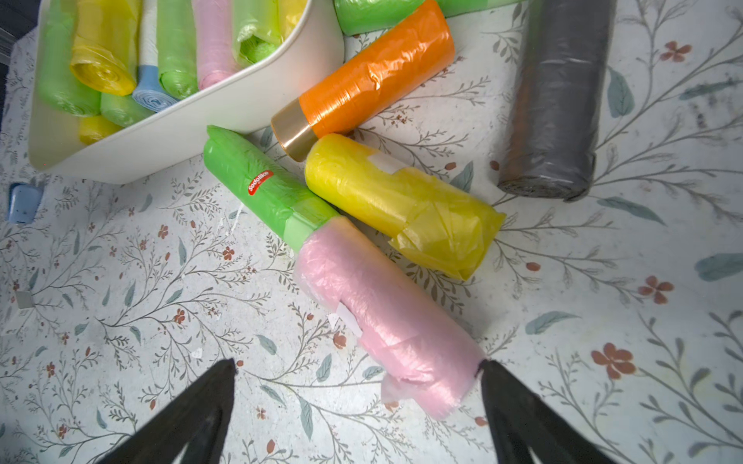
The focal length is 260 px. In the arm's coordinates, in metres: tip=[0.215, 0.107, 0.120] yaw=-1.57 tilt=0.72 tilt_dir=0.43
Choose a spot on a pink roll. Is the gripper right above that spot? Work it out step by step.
Pink roll: pixel (429, 356)
Going straight down, the gripper lands at: (398, 338)
Gap right in the picture ≈ 0.017 m
Gap up in the picture ≈ -0.007 m
Picture right, in the arm's axes = (cos(yaw), sin(yaw)) = (cos(-1.57), sin(-1.57)) = (0.001, -1.000)
Picture up, in the arm's axes = (-sin(yaw), cos(yaw)) = (1.000, 0.001)
Move = gap right · picture right + gap up · picture up = 0.017 · (0.001, -1.000) + (-0.007) · (1.000, 0.001) = (-0.007, -0.017) m
New position = tip + move = (0.215, 0.107) + (-0.007, -0.017) = (0.208, 0.090) m
Length of the move = √((-0.007)² + (-0.017)²) = 0.018 m
Lined up (within 0.02 m)? 0.018 < 0.02, so yes
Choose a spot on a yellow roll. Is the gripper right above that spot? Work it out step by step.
Yellow roll: pixel (439, 224)
Going straight down, the gripper lands at: (398, 338)
Gap right in the picture ≈ 0.026 m
Gap up in the picture ≈ 0.063 m
Picture right, in the arm's axes = (cos(yaw), sin(yaw)) = (cos(-1.57), sin(-1.57)) = (0.001, -1.000)
Picture up, in the arm's axes = (-sin(yaw), cos(yaw)) = (1.000, 0.001)
Move = gap right · picture right + gap up · picture up = 0.026 · (0.001, -1.000) + 0.063 · (1.000, 0.001) = (0.063, -0.026) m
New position = tip + move = (0.215, 0.107) + (0.063, -0.026) = (0.278, 0.081) m
Length of the move = √(0.063² + (-0.026)²) = 0.068 m
Lined up (within 0.02 m)? 0.068 ≥ 0.02, so no
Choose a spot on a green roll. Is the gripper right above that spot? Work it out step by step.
Green roll: pixel (269, 190)
Going straight down, the gripper lands at: (398, 338)
Gap right in the picture ≈ -0.104 m
Gap up in the picture ≈ 0.097 m
Picture right, in the arm's axes = (cos(yaw), sin(yaw)) = (cos(-1.57), sin(-1.57)) = (0.001, -1.000)
Picture up, in the arm's axes = (-sin(yaw), cos(yaw)) = (1.000, 0.001)
Move = gap right · picture right + gap up · picture up = -0.104 · (0.001, -1.000) + 0.097 · (1.000, 0.001) = (0.097, 0.104) m
New position = tip + move = (0.215, 0.107) + (0.097, 0.104) = (0.312, 0.211) m
Length of the move = √(0.097² + 0.104²) = 0.142 m
Lined up (within 0.02 m)? 0.142 ≥ 0.02, so no
